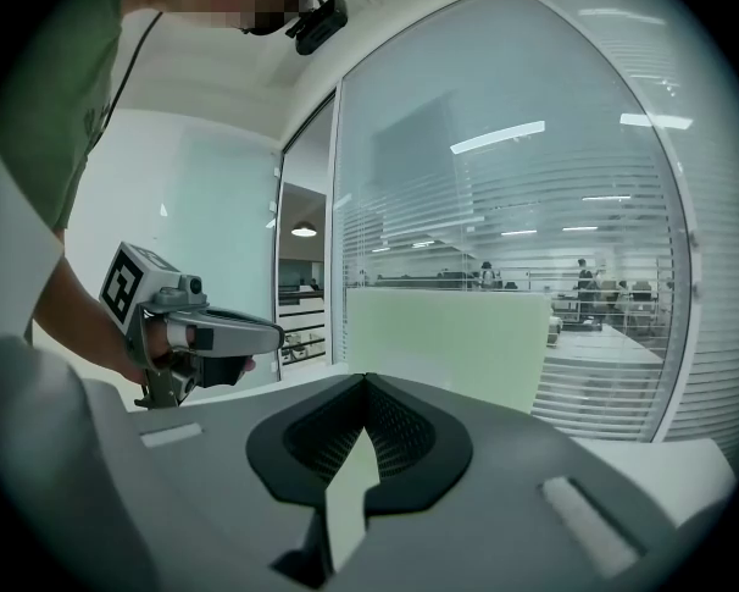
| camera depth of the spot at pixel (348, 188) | 0.704 m. |
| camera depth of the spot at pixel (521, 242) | 0.329 m. |
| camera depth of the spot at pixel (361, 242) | 0.673 m. |
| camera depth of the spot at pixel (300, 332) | 1.943 m. |
